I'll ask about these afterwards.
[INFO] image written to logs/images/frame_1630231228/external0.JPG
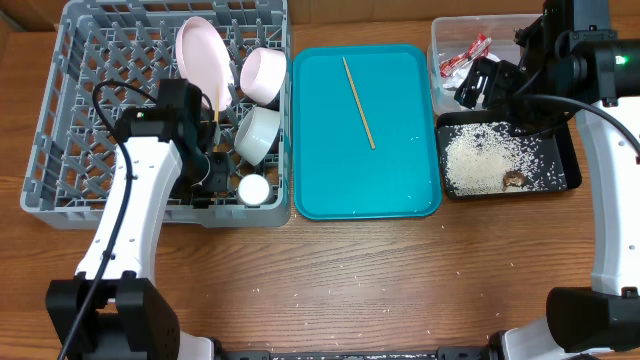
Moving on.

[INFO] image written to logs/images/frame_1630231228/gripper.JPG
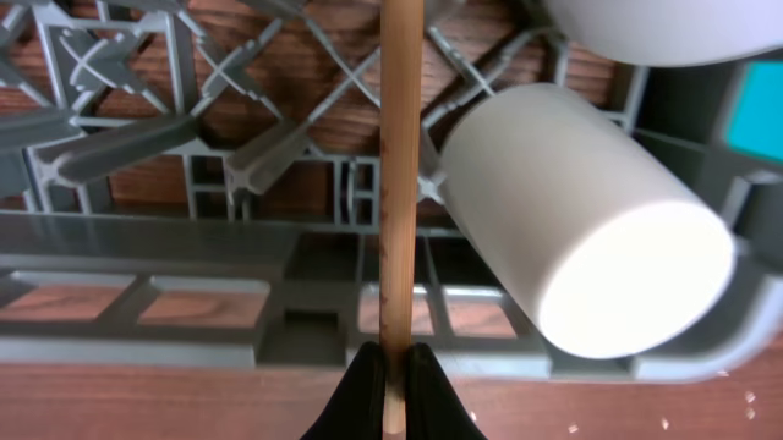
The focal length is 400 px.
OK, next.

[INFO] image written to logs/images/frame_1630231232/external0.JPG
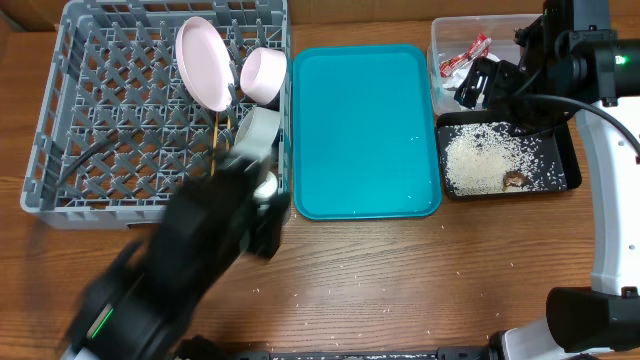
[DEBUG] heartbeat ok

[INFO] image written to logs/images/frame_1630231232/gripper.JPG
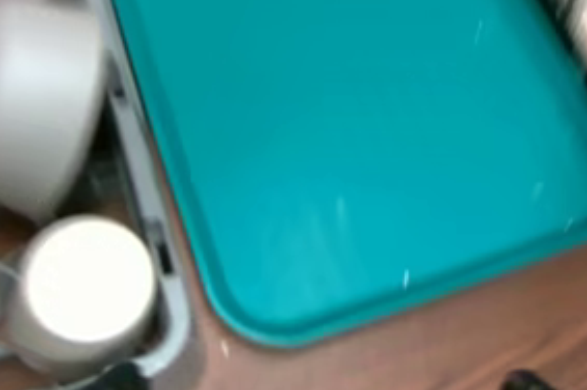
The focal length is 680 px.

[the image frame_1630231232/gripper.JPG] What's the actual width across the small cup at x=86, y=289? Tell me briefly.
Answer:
About 6.3 cm across.
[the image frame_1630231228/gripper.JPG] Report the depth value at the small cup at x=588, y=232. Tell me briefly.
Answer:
I'd estimate 10.4 cm.
